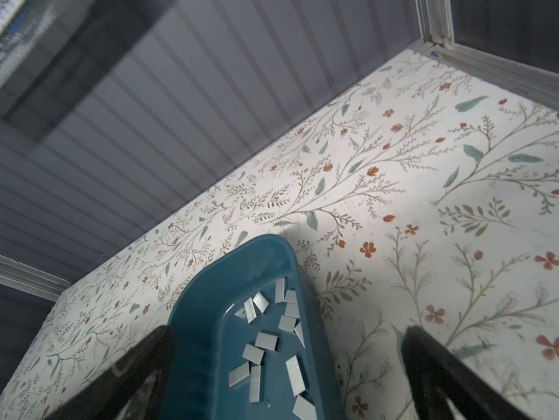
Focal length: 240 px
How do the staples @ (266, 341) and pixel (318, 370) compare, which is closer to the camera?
Pixel (318, 370)

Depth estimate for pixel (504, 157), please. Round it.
21 centimeters

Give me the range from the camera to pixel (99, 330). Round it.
49 centimeters

